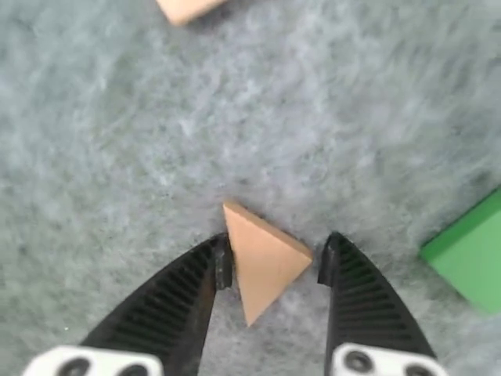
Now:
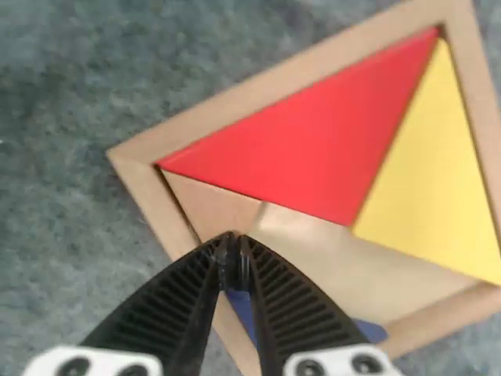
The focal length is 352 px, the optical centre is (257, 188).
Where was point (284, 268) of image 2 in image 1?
on the gripper
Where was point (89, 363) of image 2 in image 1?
on the gripper
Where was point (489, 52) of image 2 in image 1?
out of view
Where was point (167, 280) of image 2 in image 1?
on the gripper
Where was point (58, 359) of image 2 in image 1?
on the gripper
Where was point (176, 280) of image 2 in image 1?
on the gripper
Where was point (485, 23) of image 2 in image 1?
out of view
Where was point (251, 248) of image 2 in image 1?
on the gripper
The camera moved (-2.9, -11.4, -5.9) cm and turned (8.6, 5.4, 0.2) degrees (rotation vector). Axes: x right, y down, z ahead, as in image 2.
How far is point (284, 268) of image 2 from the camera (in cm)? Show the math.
Same point in image 1: it moves with the camera, so can't triangulate
Estimated depth ≈ 10.6 cm
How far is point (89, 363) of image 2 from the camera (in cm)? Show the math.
Same point in image 1: it moves with the camera, so can't triangulate
Estimated depth ≈ 7.1 cm
